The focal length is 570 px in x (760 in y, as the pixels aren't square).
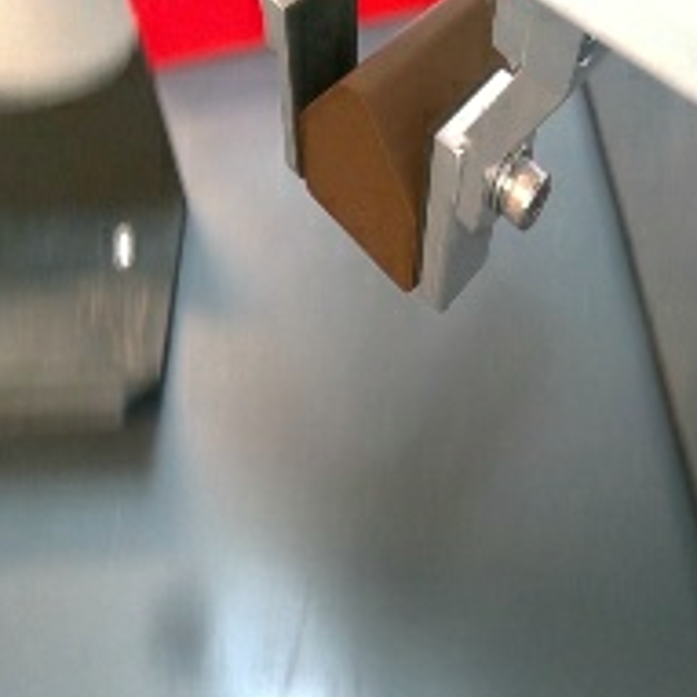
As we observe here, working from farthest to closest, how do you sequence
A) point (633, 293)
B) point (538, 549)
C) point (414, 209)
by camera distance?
point (633, 293)
point (538, 549)
point (414, 209)

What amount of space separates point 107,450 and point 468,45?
0.180 metres

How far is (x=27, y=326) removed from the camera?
0.804ft

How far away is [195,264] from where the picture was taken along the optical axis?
0.265 metres

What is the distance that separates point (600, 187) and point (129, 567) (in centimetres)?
24.5

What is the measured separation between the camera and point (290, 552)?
211mm

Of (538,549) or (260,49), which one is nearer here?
(538,549)

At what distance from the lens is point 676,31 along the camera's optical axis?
0.062 metres

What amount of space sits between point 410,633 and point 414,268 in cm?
10.9

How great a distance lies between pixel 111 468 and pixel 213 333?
0.190 feet

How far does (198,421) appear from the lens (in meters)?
0.232

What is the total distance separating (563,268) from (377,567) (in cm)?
13.3

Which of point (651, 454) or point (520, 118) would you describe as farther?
point (651, 454)

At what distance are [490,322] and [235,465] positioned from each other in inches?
4.58

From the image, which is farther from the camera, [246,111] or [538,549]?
[246,111]

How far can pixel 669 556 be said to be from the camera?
20.5 cm

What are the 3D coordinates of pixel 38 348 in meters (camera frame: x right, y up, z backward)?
(-0.131, 0.000, -0.240)

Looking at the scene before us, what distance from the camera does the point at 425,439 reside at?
22.6cm

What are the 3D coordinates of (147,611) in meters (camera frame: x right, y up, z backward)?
(-0.071, -0.069, -0.204)

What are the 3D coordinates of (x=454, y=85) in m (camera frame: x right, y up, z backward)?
(0.024, 0.044, -0.126)

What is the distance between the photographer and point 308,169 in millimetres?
150

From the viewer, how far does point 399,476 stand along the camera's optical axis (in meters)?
0.221

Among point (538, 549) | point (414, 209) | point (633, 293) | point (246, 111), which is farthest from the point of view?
point (246, 111)
